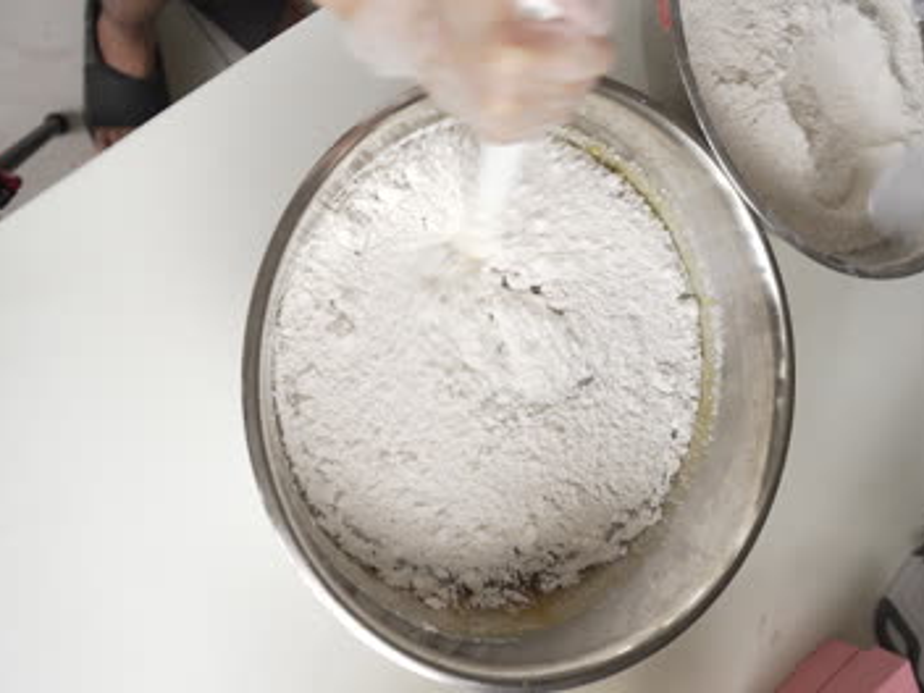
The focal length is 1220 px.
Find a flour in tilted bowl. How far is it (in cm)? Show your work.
Position in the image: (484, 371)
Endpoints: (473, 145), (473, 607)
Size in the image = 607 − 145 = 462 px
Real size ≈ 27.2 cm
Distance from the camera = focal length × real size ÷ size in the image = 1220 × 27.2 ÷ 462 = 71.8 cm
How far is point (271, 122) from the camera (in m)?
0.743
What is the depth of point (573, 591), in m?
0.735
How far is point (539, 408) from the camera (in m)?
0.726
